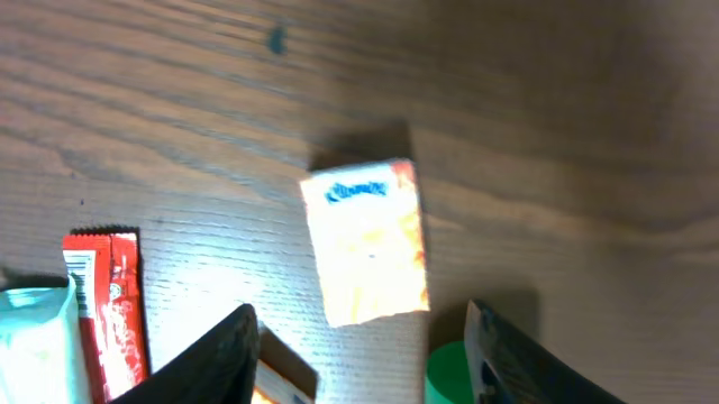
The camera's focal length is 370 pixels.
Which one is closer up, pixel 604,84 or pixel 74,27?
=> pixel 74,27
Which one is closer up, pixel 531,57 or pixel 338,203?
=> pixel 338,203
Which one is closer up, pixel 401,173 or pixel 570,175?
=> pixel 401,173
What's the depth of pixel 171,236 in this frame?
=> 18.5 centimeters
How much distance lies between pixel 604,84 and pixel 338,203, point to point?
=> 16.6 centimeters
